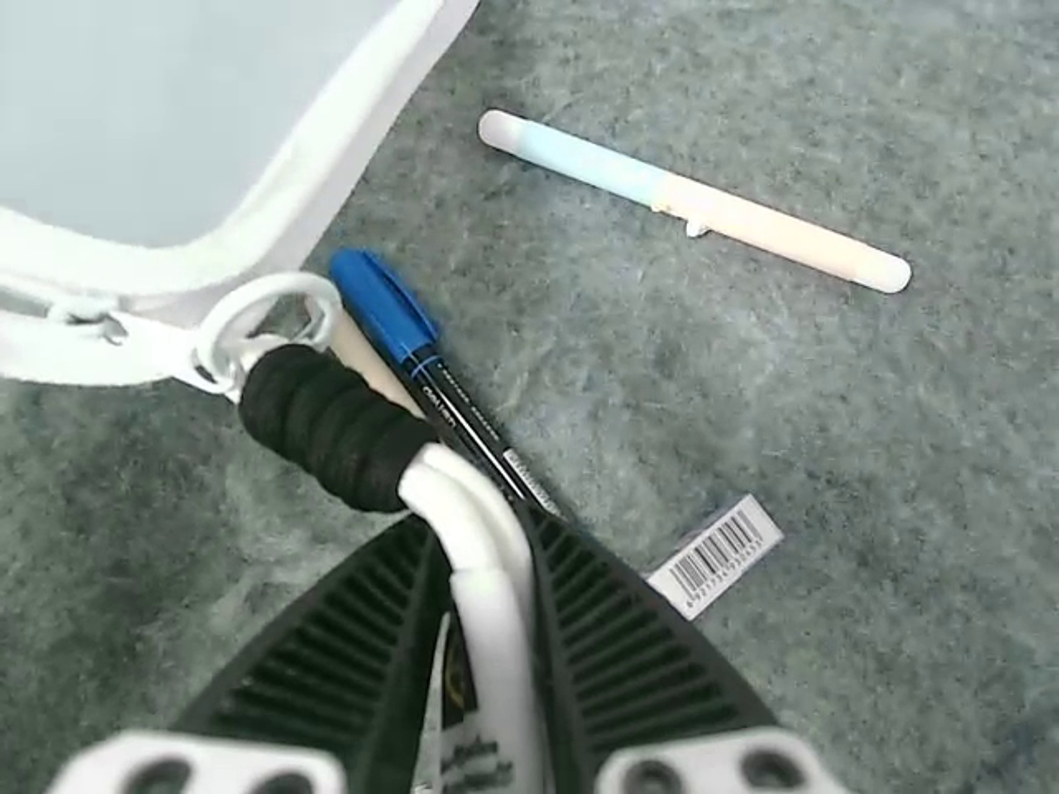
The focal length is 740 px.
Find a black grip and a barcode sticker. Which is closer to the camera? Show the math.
Black grip: at (345, 434), depth ~ 11.5 cm
Barcode sticker: at (715, 554), depth ~ 20.1 cm
Compare the depths: 11.5 < 20.1
Answer: black grip
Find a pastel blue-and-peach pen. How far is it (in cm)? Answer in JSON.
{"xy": [695, 202], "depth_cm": 23.6}
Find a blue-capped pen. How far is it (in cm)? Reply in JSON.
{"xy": [392, 316], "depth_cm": 22.6}
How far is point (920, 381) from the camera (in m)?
0.229
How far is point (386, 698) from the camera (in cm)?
8.8
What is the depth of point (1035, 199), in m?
0.243
